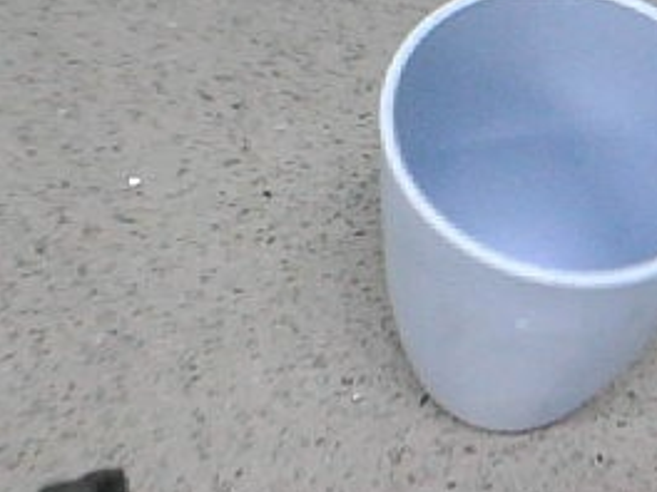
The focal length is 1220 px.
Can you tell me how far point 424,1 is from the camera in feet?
1.346

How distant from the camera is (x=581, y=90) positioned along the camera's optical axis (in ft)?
0.957

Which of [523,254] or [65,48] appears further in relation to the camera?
[65,48]

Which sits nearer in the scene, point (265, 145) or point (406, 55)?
point (406, 55)

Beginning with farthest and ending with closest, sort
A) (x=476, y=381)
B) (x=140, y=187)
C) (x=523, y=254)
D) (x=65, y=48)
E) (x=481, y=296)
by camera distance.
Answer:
(x=65, y=48) → (x=140, y=187) → (x=523, y=254) → (x=476, y=381) → (x=481, y=296)

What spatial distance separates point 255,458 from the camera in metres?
0.324

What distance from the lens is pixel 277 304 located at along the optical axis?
13.72 inches

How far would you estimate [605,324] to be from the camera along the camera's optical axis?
0.249 m

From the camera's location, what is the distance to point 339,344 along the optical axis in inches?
13.45

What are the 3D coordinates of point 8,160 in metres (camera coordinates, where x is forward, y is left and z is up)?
(0.375, 0.093, 0.025)

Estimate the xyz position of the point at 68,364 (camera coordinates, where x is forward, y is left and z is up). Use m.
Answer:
(0.339, 0.069, -0.032)

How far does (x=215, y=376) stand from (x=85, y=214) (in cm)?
6.5

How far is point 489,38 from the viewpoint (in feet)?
0.909

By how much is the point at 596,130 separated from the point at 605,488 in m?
0.096

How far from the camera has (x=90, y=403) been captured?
0.333 meters

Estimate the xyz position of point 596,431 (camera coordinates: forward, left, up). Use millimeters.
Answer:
(326, -73, -51)

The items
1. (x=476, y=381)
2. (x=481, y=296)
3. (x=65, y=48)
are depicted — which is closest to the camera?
(x=481, y=296)

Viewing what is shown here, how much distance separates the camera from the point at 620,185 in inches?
12.00

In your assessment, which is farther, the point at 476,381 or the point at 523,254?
the point at 523,254

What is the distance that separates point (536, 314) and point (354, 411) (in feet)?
0.324

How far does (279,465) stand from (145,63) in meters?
0.143

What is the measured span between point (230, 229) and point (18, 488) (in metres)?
0.093
